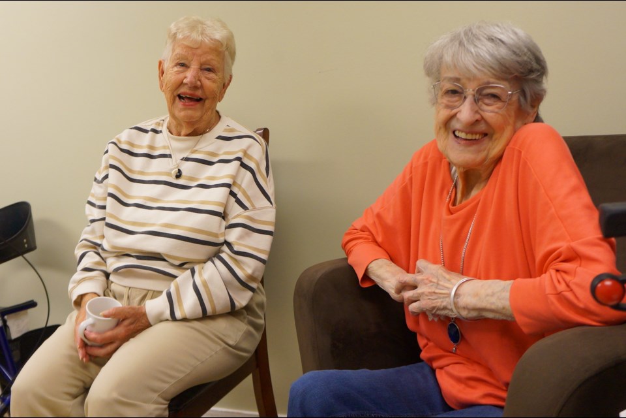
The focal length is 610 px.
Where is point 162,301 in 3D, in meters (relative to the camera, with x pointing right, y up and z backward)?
(-0.40, -0.25, -1.63)

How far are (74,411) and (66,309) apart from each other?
3.30ft

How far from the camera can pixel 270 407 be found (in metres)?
2.03

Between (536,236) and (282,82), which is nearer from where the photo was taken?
(536,236)

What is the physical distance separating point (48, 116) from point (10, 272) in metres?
0.67

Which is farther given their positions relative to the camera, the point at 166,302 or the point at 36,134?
the point at 36,134

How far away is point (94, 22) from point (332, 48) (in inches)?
36.7

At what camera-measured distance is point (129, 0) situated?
2.22 meters

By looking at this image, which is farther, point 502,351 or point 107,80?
point 107,80

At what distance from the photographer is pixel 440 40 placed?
1485 mm

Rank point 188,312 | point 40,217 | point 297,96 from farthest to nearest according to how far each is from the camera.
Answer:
1. point 40,217
2. point 297,96
3. point 188,312

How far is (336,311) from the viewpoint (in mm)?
1602

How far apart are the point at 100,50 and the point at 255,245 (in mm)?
1100

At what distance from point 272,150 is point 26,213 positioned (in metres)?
0.99

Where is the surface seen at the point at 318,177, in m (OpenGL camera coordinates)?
(0.02, 0.11, -2.11)

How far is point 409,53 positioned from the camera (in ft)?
6.37

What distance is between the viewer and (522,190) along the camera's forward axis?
135 cm

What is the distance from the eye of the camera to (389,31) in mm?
1953

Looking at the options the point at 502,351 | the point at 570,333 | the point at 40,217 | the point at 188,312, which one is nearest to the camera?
the point at 570,333

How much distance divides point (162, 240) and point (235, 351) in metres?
0.37

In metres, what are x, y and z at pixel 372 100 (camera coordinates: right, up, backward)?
(0.19, 0.36, -2.00)

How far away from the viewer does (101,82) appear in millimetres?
2293

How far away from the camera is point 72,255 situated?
2449 mm
